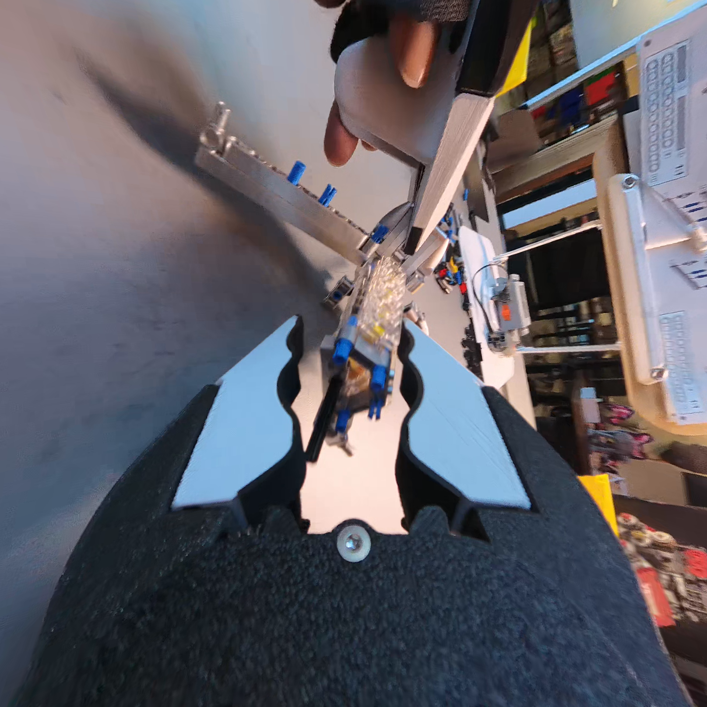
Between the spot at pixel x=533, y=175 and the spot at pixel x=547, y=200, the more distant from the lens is the spot at pixel x=547, y=200.
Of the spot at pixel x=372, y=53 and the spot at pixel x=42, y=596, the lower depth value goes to the spot at pixel x=42, y=596.
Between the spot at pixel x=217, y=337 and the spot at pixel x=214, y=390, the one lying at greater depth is the spot at pixel x=217, y=337.
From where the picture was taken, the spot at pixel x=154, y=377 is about 110 mm away.
